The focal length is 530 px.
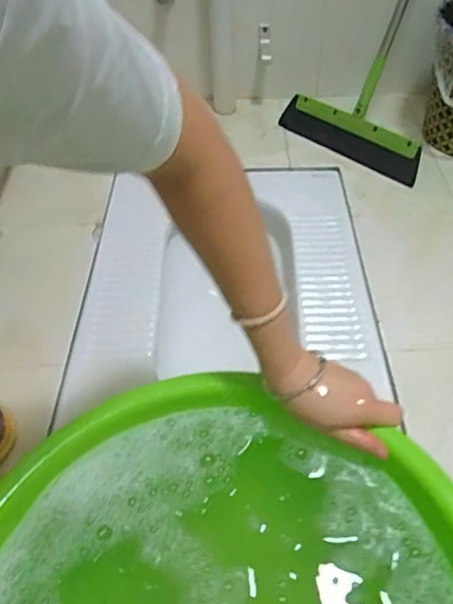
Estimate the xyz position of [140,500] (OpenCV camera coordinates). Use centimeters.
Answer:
(-7.5, 17.6, 50.0)

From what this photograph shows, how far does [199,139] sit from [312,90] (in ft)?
2.97

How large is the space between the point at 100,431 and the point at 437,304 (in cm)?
53.0

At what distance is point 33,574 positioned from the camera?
46.8 centimetres

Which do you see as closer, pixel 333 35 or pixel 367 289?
pixel 367 289

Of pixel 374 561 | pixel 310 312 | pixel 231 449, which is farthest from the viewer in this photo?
pixel 310 312

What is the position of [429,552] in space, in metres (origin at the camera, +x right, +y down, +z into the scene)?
(0.174, 0.213, 0.462)

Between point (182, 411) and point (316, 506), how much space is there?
0.16m

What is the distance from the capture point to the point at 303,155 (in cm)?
111.0

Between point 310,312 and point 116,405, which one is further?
point 310,312

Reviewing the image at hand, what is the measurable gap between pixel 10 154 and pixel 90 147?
0.136 feet

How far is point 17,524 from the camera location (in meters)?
0.49

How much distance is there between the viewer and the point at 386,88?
1.26 meters

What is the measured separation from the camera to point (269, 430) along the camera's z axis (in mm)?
537

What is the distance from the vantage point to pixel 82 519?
0.49 m

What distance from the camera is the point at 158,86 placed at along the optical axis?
0.32 meters

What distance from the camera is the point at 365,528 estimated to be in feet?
1.57

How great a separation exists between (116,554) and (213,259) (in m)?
0.26

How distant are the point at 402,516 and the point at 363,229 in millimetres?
543

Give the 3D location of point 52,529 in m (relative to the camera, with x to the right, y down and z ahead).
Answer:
(-0.147, 0.193, 0.488)

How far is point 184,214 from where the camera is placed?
0.43 metres

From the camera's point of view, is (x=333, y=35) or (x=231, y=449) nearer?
(x=231, y=449)

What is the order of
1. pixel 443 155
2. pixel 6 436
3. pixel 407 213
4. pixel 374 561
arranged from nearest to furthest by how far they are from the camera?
pixel 374 561 → pixel 6 436 → pixel 407 213 → pixel 443 155
